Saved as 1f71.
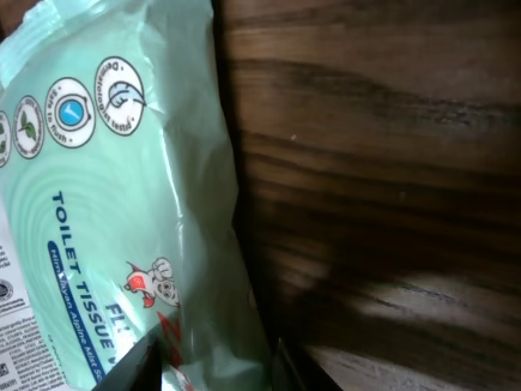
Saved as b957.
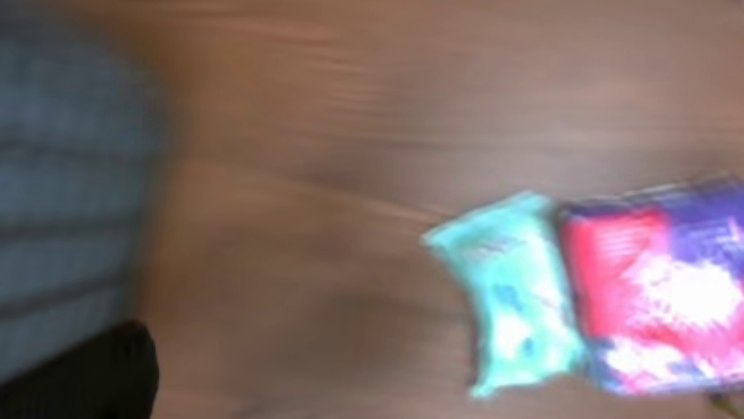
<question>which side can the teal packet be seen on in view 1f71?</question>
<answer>Left</answer>
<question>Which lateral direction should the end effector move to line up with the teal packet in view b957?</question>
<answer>Right</answer>
